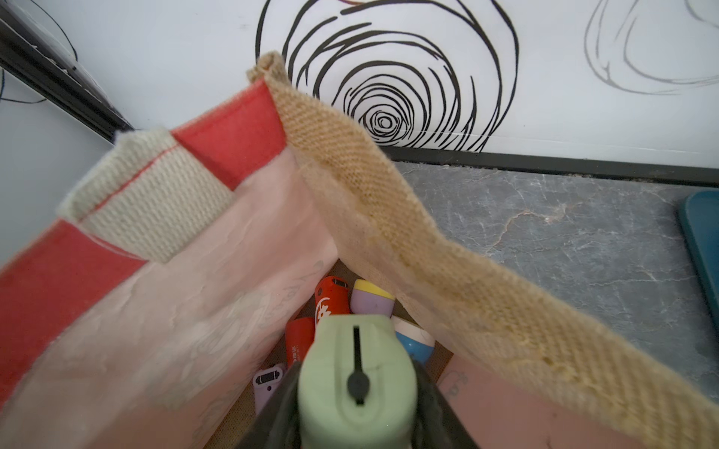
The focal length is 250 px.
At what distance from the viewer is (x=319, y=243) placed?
22.6cm

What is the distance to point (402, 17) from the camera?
0.785 ft

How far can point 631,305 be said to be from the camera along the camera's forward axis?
0.272 m

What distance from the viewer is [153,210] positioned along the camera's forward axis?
88 millimetres

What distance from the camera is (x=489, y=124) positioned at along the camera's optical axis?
330 mm

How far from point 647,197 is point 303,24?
446mm

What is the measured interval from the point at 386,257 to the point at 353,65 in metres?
0.262

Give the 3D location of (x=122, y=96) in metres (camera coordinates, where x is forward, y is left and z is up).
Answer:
(0.377, 0.353, 0.184)

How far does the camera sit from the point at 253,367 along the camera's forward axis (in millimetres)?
249

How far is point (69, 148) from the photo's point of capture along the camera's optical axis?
0.365 m

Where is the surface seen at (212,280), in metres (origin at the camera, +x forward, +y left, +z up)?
(0.137, 0.079, -0.027)

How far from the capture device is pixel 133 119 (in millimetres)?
416

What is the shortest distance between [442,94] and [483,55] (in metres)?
0.055

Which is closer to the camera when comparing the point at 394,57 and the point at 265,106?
the point at 265,106

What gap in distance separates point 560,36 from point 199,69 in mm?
401

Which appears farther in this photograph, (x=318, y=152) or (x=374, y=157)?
(x=318, y=152)

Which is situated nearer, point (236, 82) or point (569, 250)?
point (569, 250)
